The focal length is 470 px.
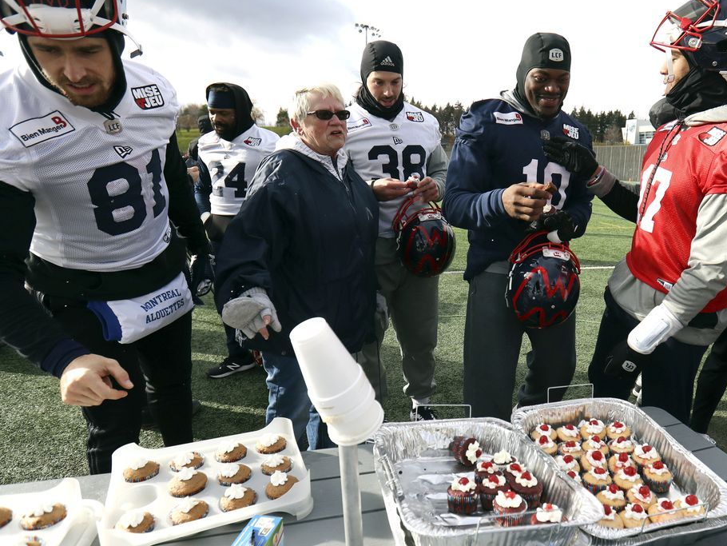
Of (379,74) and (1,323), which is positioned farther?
(379,74)

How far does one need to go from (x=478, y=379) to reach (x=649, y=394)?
0.77 m

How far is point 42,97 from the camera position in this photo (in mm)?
1588

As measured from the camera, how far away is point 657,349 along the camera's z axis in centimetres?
201

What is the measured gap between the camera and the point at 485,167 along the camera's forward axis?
233 centimetres

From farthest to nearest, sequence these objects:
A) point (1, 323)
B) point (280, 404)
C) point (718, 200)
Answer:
point (280, 404) > point (718, 200) > point (1, 323)

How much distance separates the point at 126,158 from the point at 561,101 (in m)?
1.94

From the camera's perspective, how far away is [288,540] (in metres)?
1.32

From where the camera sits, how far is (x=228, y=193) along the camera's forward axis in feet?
13.2

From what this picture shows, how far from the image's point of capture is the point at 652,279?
202 centimetres

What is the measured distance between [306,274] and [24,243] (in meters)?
1.02

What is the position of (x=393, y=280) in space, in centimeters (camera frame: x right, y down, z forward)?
(19, 5, 305)

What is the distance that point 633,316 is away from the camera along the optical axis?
6.84 ft

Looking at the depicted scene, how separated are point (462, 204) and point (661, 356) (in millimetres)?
1089

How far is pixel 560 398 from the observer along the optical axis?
2.47m

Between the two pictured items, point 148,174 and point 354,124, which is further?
point 354,124

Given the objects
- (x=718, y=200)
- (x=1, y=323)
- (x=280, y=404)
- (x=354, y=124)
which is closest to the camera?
(x=1, y=323)

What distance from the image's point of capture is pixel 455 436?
1673mm

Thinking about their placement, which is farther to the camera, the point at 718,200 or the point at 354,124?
the point at 354,124

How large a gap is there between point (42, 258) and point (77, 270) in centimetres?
13

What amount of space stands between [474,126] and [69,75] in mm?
1681

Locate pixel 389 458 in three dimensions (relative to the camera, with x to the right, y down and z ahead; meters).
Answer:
(0.08, 0.59, 1.49)

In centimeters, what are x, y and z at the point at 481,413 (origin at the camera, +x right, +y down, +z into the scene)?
(63, 75, 251)
